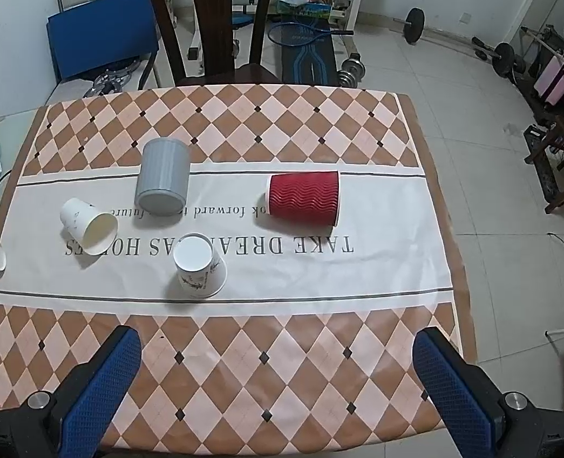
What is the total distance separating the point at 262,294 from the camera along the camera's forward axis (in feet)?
1.57

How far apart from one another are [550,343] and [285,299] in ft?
5.15

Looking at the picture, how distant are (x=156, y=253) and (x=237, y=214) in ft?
0.47

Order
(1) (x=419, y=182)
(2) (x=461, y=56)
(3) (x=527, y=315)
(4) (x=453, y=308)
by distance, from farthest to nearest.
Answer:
(2) (x=461, y=56), (3) (x=527, y=315), (1) (x=419, y=182), (4) (x=453, y=308)

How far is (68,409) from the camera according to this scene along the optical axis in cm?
6.7

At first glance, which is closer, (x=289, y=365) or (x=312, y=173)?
(x=289, y=365)

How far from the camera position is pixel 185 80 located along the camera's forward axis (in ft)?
3.70

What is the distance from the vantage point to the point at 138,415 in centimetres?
38.1

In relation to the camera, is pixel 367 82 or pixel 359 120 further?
pixel 367 82

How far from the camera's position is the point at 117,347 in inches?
3.99

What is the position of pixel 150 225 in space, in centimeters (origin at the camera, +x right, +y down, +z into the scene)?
(-21.2, -0.6, 50.9)

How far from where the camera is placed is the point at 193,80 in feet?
3.70

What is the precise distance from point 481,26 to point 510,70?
448 millimetres

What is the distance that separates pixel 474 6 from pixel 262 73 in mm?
2146

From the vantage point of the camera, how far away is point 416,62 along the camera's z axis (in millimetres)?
1992

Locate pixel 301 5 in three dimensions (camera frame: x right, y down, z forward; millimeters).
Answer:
(120, -1322, 1642)

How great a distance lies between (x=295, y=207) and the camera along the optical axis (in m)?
0.48

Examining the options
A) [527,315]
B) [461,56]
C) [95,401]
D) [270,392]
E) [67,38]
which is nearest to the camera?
[95,401]

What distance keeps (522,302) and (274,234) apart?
1423 mm

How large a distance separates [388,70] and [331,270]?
1.87 metres

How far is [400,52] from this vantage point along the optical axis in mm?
2031

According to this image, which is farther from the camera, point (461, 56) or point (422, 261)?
point (461, 56)

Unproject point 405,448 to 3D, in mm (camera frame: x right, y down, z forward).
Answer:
(453, 792, 953)
